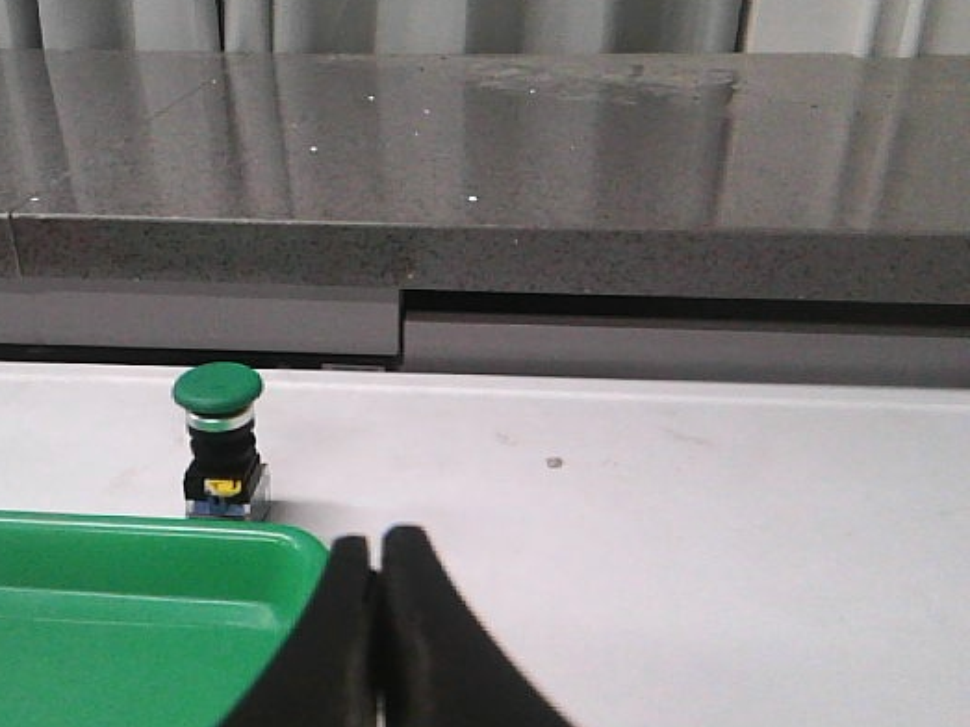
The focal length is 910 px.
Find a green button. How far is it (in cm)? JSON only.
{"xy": [214, 390], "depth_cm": 38.4}
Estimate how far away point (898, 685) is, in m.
0.339
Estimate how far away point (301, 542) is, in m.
0.372
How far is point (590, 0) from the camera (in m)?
0.957
